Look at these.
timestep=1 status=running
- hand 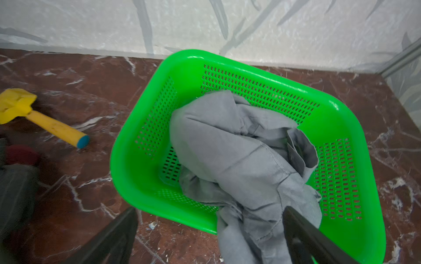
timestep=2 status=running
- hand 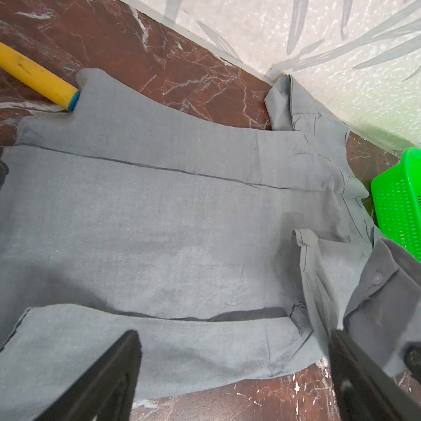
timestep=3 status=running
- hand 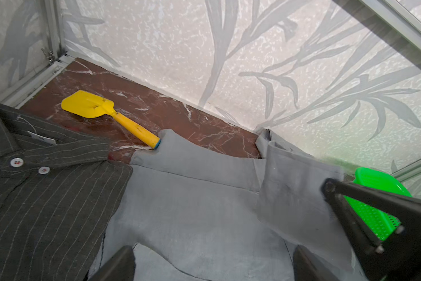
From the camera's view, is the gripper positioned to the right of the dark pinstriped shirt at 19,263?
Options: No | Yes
Yes
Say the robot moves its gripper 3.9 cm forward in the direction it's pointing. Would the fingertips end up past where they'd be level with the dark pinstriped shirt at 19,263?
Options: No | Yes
No
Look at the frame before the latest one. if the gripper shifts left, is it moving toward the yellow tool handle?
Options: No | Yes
Yes
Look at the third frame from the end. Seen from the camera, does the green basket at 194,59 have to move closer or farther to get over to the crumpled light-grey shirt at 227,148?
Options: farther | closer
closer
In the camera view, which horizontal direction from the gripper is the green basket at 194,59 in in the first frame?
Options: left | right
left
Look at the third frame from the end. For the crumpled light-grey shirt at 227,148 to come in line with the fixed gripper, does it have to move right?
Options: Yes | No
No
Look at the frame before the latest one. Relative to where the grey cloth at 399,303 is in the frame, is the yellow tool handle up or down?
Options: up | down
up
